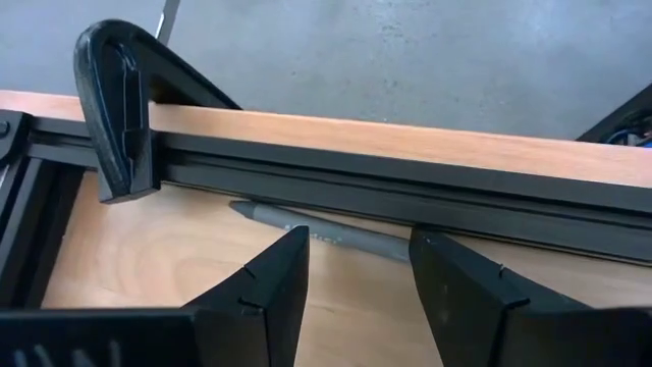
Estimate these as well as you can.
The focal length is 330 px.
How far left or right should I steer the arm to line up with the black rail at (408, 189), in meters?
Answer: right: 0.016
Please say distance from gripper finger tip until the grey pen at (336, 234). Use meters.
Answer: 0.016
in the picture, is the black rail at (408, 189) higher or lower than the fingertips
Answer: higher
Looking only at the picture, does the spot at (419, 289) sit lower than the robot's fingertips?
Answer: yes
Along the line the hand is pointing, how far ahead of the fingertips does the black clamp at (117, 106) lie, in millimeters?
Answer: 31
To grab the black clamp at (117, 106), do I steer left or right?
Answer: left
